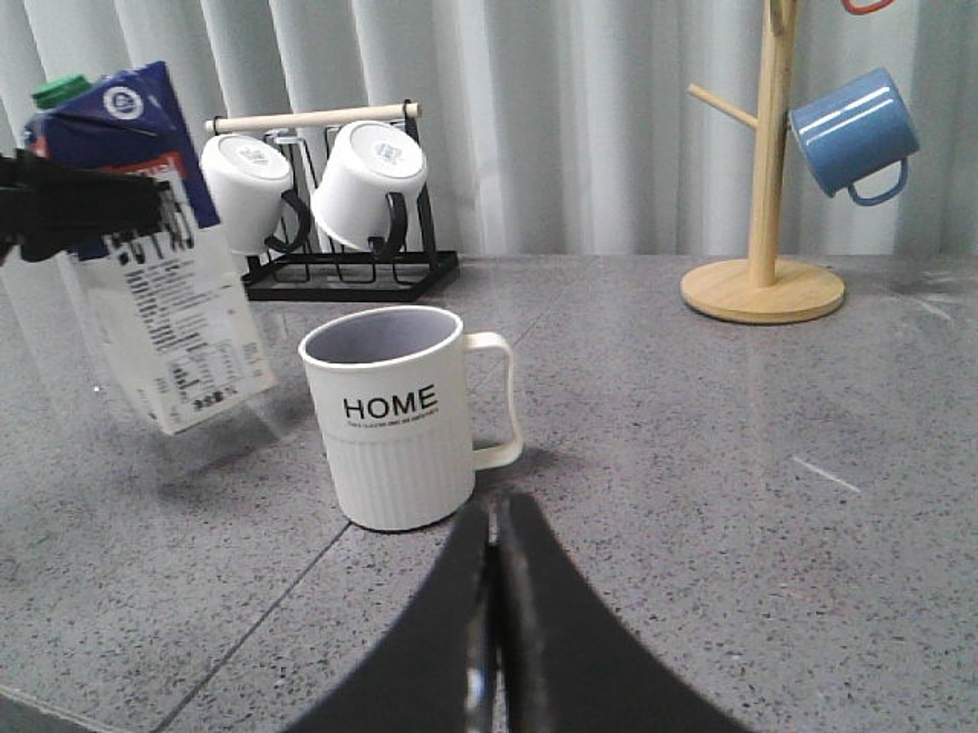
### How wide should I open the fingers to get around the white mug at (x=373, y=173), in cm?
8.2

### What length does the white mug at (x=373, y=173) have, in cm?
11.6

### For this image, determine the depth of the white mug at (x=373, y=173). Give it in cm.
65.4

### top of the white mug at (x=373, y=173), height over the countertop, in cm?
15.9

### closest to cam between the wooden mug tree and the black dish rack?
wooden mug tree

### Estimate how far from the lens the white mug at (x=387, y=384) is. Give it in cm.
35.1

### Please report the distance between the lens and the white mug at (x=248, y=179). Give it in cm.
70.6

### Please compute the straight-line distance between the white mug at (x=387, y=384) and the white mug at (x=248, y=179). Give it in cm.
43.3

